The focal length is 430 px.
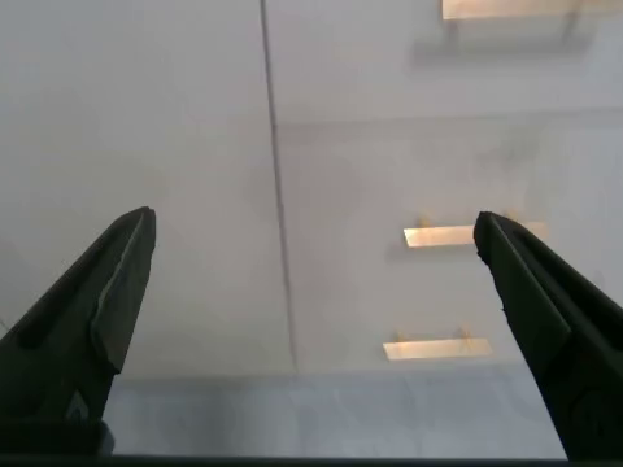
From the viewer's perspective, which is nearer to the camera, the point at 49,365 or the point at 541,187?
the point at 49,365

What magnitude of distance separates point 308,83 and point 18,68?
0.241 metres

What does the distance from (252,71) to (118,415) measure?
0.612m

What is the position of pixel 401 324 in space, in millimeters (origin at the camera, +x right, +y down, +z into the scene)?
(139, 142, 668)

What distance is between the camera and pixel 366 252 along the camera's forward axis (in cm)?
54.3

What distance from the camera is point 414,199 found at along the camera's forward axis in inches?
18.90

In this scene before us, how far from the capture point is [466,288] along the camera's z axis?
61.9 cm

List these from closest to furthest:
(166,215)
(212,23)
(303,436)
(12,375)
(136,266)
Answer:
(12,375), (136,266), (212,23), (166,215), (303,436)

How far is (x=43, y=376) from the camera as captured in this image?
6.6 centimetres

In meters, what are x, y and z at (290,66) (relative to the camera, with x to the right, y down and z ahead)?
(-0.019, -0.142, 0.358)

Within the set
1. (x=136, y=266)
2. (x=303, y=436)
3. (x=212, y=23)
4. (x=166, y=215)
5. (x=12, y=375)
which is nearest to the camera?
(x=12, y=375)

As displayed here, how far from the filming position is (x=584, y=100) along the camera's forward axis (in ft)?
1.362

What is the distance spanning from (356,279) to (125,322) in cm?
50.0

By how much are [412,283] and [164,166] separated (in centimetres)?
36.7

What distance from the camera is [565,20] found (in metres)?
0.361

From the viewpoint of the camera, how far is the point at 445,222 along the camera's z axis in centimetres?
51.0

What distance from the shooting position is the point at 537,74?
0.393 meters

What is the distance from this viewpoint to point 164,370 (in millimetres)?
720

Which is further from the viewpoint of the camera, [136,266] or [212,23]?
[212,23]

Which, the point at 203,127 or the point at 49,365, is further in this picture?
the point at 203,127

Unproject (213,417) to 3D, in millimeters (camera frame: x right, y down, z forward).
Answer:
(-161, 300, 683)

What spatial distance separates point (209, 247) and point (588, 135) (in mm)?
425

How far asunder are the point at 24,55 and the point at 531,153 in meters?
0.480
